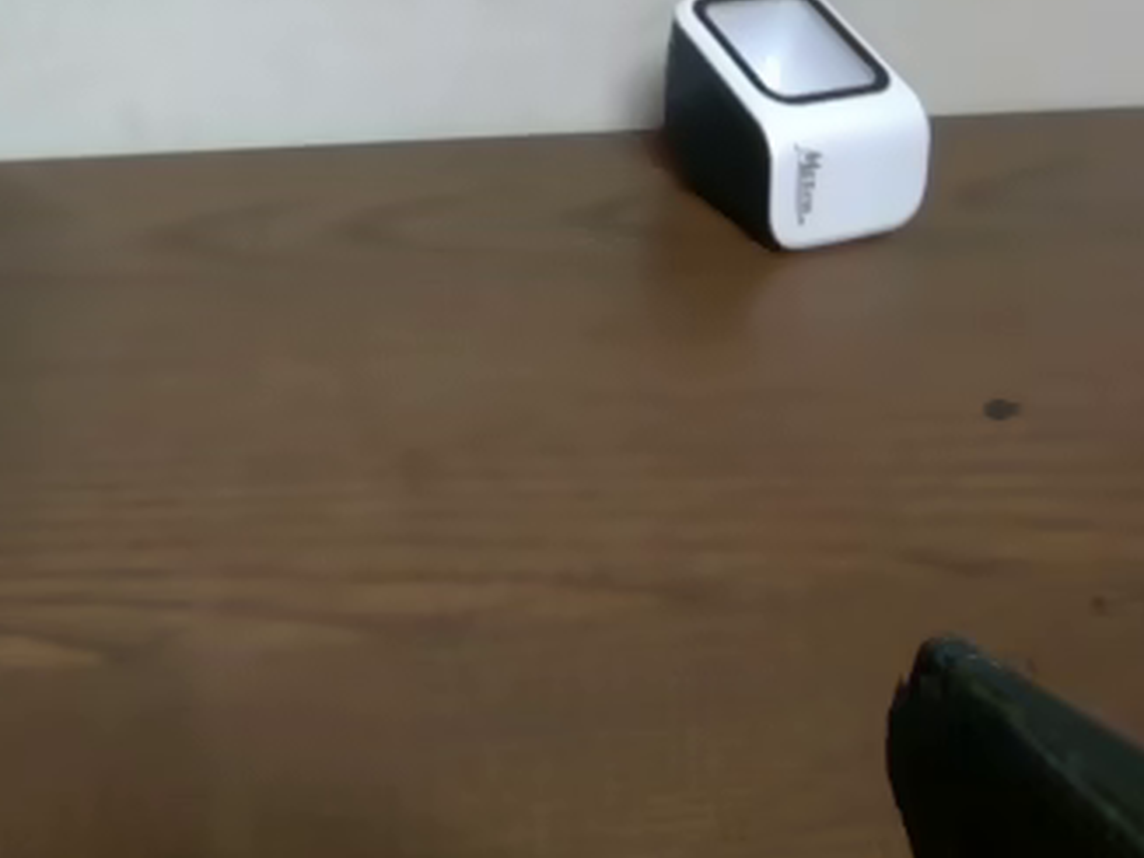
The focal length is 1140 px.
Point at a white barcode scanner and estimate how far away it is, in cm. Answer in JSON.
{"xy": [792, 117], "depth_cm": 49.3}
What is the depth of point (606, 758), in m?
0.287
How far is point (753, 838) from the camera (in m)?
0.268
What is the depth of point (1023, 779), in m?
0.075
